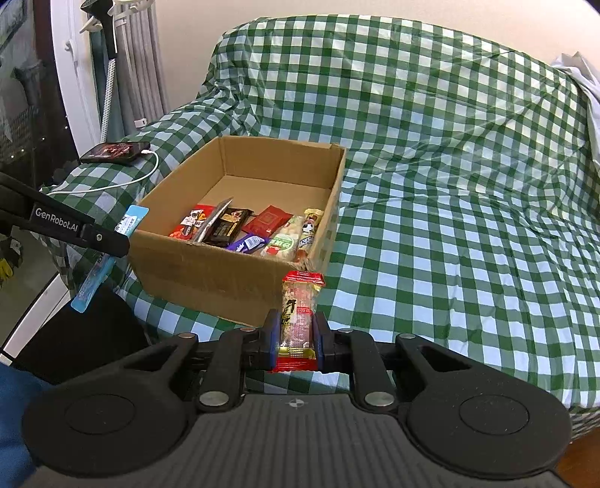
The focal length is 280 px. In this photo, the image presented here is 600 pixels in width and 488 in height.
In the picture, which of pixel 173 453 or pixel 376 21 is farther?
pixel 376 21

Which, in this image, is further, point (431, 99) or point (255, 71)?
point (255, 71)

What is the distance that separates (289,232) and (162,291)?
215mm

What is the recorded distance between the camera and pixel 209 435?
44 mm

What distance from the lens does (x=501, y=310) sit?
1.190 ft

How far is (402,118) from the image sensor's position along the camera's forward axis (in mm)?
651

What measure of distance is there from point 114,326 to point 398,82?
2.709ft

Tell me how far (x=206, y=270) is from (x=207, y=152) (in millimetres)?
318

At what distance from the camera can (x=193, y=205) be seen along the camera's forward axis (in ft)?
1.711

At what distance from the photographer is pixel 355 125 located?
69.8cm

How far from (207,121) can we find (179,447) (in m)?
0.733

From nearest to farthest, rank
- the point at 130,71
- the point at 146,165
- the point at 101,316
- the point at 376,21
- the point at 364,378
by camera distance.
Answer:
the point at 364,378
the point at 101,316
the point at 146,165
the point at 376,21
the point at 130,71

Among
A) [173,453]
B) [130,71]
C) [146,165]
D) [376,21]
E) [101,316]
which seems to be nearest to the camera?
[173,453]

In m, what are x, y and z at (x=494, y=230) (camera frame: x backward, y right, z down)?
(-0.511, 0.437, -0.046)

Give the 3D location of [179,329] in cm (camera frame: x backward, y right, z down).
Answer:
(-37.4, -17.1, 11.4)

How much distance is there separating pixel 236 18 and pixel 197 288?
3.139ft

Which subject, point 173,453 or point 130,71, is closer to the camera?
point 173,453

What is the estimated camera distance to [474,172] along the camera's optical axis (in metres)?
0.626

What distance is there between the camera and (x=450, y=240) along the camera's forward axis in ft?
1.632

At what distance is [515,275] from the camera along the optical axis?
0.416m

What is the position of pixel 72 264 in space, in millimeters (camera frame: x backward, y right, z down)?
(-337, -353, 21)

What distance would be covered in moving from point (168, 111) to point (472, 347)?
1.315 meters

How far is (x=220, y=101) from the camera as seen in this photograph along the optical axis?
705 mm
